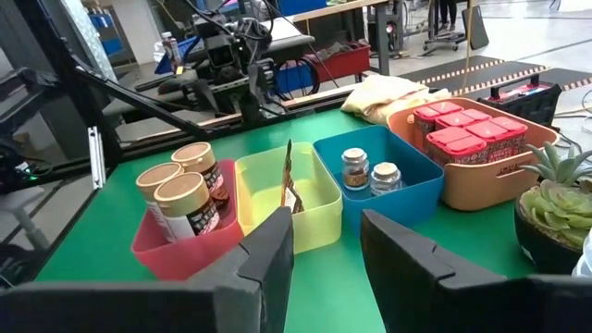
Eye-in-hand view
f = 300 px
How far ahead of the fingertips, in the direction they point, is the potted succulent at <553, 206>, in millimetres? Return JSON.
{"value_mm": 132}
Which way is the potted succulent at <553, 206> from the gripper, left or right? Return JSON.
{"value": "right"}
